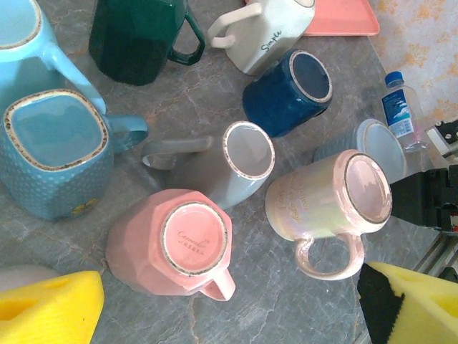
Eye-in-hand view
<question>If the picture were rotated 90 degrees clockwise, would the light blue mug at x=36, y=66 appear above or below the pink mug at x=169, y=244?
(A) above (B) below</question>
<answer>(A)</answer>
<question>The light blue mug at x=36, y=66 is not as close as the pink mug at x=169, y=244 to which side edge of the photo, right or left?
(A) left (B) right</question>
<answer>(B)</answer>
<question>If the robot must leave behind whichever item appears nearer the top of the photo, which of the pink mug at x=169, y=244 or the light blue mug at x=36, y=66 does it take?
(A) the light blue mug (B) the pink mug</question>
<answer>(B)</answer>
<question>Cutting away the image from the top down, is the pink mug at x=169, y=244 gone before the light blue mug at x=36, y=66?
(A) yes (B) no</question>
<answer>(B)</answer>
